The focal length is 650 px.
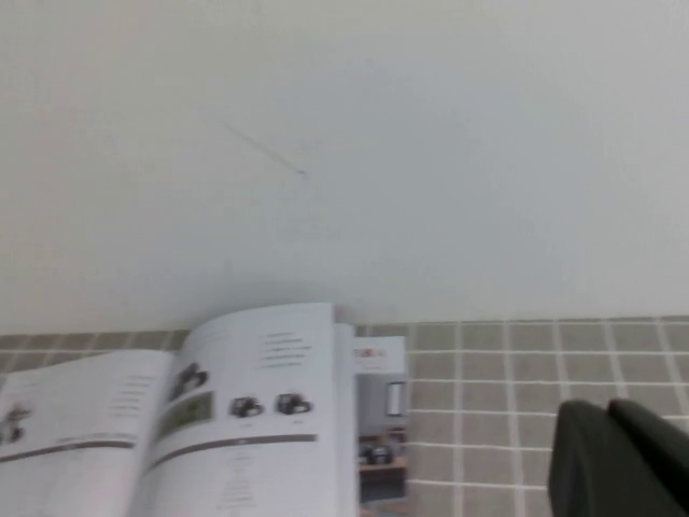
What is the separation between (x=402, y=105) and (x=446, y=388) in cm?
27.1

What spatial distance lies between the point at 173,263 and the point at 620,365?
462 millimetres

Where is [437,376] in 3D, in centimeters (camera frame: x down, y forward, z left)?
(10.3, 64.6, -9.4)

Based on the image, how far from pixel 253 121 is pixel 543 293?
334mm

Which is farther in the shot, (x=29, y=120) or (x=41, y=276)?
(x=41, y=276)

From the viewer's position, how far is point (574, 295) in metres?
0.662

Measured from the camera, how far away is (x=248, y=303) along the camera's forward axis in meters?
0.733

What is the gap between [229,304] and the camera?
0.737 meters

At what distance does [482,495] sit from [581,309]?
0.239 meters

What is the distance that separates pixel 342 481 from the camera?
0.537 m

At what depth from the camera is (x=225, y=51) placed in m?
0.527

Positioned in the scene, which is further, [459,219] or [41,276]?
[41,276]

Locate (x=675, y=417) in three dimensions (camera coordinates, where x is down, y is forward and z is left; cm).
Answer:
(12.4, 56.6, -28.6)

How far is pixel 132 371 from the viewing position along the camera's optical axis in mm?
700

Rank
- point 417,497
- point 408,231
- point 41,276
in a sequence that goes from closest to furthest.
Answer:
point 417,497
point 408,231
point 41,276

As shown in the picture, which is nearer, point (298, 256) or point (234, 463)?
point (234, 463)

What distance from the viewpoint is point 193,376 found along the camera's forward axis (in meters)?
0.654

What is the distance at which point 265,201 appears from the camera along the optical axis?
24.83 inches

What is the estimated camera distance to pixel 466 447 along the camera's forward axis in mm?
574

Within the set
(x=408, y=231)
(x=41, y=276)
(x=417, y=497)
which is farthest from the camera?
(x=41, y=276)

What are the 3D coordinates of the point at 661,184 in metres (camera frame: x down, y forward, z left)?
(-0.075, 0.564, -0.273)

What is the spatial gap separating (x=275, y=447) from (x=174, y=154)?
0.280m

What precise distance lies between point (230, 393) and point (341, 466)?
0.130m
